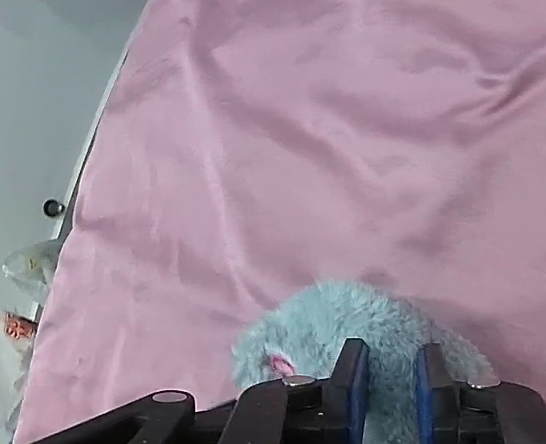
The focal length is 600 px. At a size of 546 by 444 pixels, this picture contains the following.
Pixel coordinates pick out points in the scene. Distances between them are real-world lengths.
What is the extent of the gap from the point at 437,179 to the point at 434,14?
3.31 inches

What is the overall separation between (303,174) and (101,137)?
0.24 m

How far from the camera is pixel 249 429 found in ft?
0.27

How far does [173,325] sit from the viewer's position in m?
0.32

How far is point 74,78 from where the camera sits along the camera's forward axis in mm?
1417

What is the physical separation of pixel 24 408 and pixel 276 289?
0.878 ft

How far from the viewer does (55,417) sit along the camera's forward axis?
14.99 inches

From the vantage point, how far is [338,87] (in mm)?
289

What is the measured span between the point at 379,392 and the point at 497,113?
0.13 meters

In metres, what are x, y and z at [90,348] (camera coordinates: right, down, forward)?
(-0.123, 0.081, 0.376)

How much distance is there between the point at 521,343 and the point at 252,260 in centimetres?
14.4

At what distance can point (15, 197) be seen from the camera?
1343 mm

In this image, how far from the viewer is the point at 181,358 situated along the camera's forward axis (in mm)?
309

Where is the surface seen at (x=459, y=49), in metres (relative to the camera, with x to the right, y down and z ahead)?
(0.079, -0.076, 0.244)

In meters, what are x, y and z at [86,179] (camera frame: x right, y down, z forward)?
(-0.149, -0.032, 0.457)

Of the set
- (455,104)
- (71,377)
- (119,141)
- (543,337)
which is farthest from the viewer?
(119,141)

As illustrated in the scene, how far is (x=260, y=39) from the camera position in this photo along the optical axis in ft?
1.13

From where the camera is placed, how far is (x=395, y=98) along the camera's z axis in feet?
0.86

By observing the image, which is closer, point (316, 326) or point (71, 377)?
point (316, 326)

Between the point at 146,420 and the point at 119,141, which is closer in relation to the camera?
the point at 146,420

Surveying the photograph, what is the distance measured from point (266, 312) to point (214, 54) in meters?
0.18

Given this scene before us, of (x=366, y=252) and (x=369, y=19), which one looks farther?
(x=369, y=19)

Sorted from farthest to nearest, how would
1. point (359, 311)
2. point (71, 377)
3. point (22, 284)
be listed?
point (22, 284)
point (71, 377)
point (359, 311)
